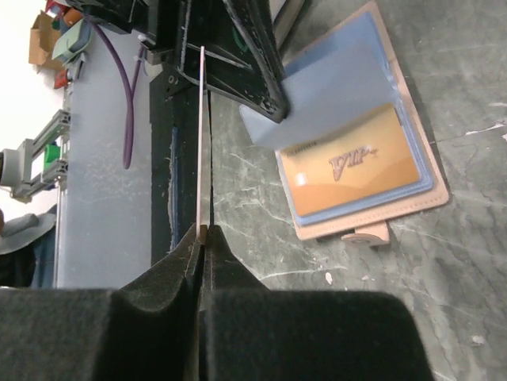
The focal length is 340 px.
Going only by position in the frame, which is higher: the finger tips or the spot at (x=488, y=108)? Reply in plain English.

In the frame, the spot at (x=488, y=108) appears higher than the finger tips.

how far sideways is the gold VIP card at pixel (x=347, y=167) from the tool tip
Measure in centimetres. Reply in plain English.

The lateral move that lines the hand up with the gold VIP card at pixel (x=347, y=167) is 9.8 centimetres to the right.

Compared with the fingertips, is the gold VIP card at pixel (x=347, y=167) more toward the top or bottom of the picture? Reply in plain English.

The gold VIP card at pixel (x=347, y=167) is nearer the top of the picture than the fingertips.

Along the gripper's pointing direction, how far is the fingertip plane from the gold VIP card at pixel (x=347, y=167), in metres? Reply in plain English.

The forward distance from the fingertips along the gripper's axis to the gold VIP card at pixel (x=347, y=167) is 0.090 metres.

